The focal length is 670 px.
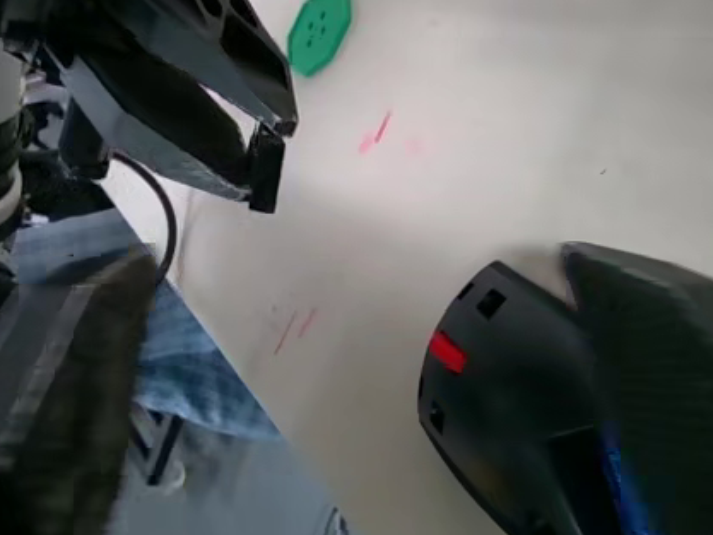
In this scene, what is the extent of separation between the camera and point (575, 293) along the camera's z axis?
0.104 metres

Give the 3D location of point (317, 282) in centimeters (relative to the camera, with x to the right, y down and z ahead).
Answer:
(-1.7, 0.6, 30.0)

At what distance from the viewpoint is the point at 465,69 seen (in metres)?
0.257

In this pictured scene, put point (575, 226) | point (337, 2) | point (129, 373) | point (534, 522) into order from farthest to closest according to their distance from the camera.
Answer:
point (337, 2), point (575, 226), point (534, 522), point (129, 373)

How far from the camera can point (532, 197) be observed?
22.3 cm

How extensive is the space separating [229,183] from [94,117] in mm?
36

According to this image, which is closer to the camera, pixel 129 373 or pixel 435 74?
pixel 129 373

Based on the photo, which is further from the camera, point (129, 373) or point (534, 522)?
point (534, 522)

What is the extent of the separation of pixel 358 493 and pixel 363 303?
7.1 cm

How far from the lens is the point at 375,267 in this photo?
0.273 m

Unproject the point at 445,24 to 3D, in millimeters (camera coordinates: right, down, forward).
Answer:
(36, -99, 271)

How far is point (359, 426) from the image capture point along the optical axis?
0.259m

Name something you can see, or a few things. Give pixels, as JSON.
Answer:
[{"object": "blue battery", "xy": [635, 523]}]

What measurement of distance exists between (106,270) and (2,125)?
0.210m

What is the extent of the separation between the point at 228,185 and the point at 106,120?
0.031m

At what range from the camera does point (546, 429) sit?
172 mm

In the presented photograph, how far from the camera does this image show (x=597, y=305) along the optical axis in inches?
3.80

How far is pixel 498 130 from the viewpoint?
23.8 cm
